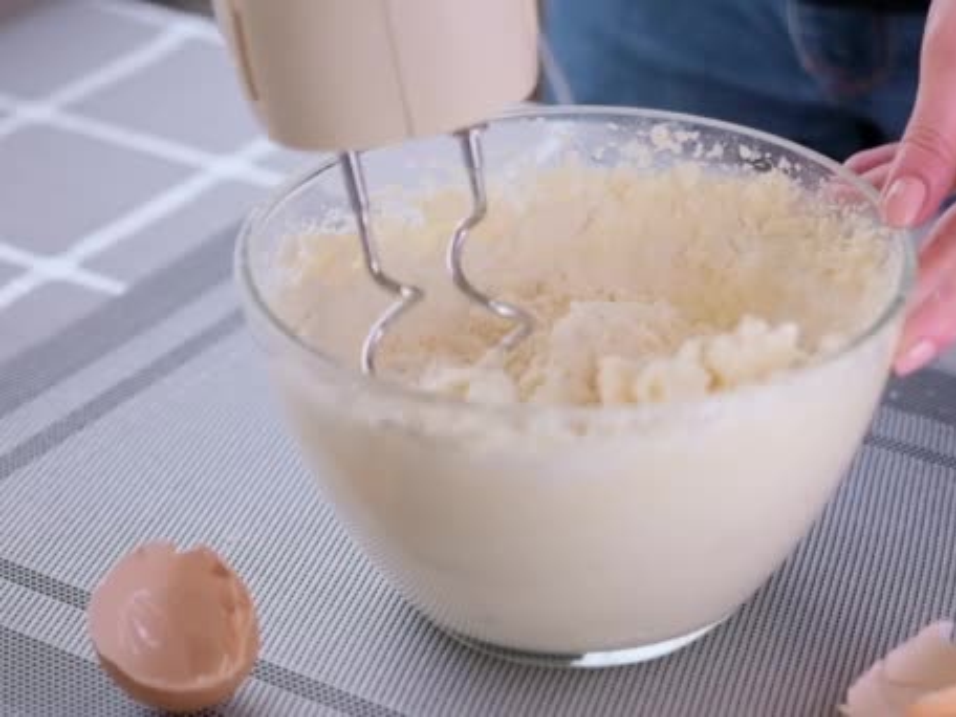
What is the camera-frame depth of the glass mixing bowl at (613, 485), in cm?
63.5
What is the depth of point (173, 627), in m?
0.683
